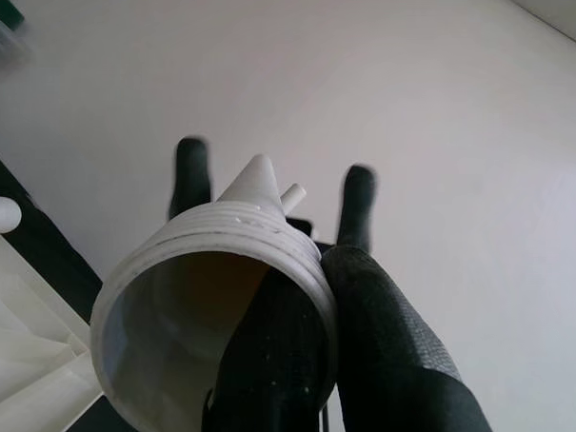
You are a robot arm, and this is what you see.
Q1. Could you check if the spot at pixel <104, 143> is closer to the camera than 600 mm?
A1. No.

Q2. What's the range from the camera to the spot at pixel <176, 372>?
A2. Estimated at 91 mm.

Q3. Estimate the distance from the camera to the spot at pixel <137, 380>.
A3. I'd say 82 mm.

